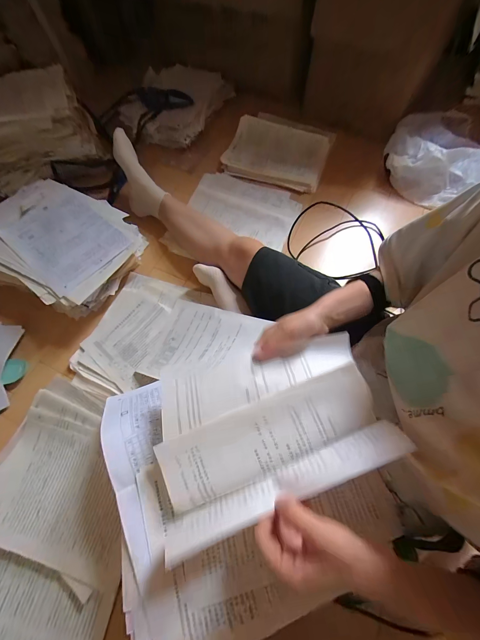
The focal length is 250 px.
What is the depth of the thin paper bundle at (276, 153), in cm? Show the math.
Edge pixels: (232, 140), (323, 168)
Actual size ≈ 30.0 cm
Size in pixels = √((323 - 232)² + (168 - 140)²) = 95 px
Depth = focal length × actual size / size in pixels = 250 × 30.0 / 95 = 78.9 cm
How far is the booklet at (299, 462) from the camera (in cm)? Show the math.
Edge pixels: (164, 562), (411, 442)
Actual size ≈ 33.3 cm
Size in pixels = √((411 - 164)² + (562 - 442)²) = 275 px
Depth = focal length × actual size / size in pixels = 250 × 33.3 / 275 = 30.3 cm
